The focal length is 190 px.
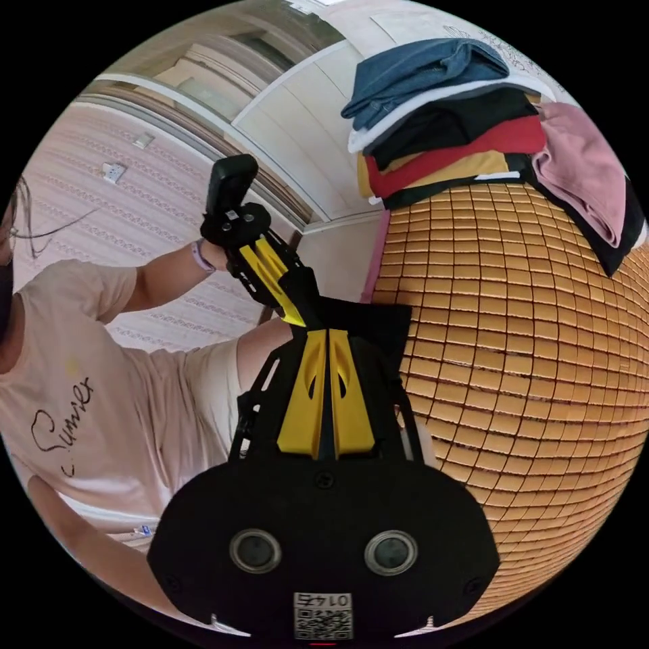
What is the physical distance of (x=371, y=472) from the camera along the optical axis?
0.148ft

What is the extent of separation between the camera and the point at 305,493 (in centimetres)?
4.1

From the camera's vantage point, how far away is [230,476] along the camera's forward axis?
4.3 centimetres

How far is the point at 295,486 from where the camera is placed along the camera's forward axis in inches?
1.67

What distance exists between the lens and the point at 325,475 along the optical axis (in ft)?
0.15

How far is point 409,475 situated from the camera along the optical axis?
1.70 inches

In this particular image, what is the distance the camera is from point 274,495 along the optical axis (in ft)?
0.13
